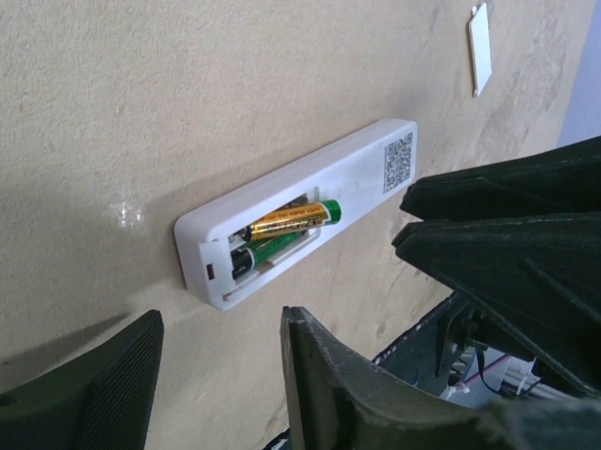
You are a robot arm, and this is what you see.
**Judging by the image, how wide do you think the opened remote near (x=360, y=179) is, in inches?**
About 1.5 in.

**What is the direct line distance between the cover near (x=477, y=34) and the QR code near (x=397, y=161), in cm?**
About 14.9 cm.

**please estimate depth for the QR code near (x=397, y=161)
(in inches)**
8.7 in or so.

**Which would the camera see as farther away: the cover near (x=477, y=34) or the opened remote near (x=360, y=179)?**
The cover, it's more distant.

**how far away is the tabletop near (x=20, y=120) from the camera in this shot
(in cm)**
11.2 cm from the camera.

